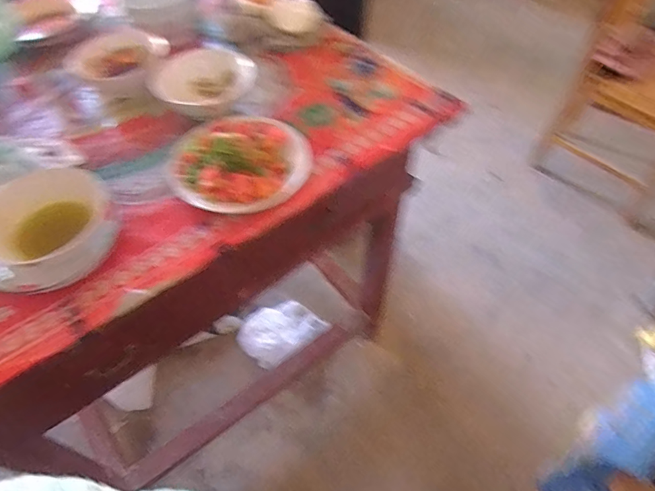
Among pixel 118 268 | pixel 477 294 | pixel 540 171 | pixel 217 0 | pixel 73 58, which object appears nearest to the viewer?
pixel 118 268

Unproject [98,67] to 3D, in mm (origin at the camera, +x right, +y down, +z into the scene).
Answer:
(-415, -322, 771)

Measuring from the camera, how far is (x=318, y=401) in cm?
129.7

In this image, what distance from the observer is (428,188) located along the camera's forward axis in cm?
172.6

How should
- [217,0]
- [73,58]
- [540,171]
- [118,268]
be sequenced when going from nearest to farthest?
[118,268], [73,58], [217,0], [540,171]

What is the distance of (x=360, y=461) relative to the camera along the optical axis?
1274 mm

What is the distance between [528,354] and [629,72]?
1004mm

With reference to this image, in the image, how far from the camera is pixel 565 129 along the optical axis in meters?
1.728

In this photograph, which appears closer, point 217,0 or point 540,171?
point 217,0

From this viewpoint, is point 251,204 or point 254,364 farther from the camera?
point 254,364

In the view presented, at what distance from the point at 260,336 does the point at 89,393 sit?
2.505 ft

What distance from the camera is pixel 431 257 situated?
1636mm

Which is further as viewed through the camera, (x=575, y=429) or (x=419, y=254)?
(x=419, y=254)

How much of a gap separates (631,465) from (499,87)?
60.13 inches

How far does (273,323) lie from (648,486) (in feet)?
3.230

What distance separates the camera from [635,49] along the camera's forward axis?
1.544m

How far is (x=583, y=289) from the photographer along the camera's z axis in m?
1.579

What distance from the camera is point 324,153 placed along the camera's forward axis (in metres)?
0.677

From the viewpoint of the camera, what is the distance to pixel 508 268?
1.643 m

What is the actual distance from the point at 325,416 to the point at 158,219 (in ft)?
2.922

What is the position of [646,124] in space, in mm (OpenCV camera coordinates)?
(1078, -411, 1604)

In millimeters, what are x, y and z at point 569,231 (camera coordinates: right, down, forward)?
(879, -50, 1701)

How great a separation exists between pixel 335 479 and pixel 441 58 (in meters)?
1.781
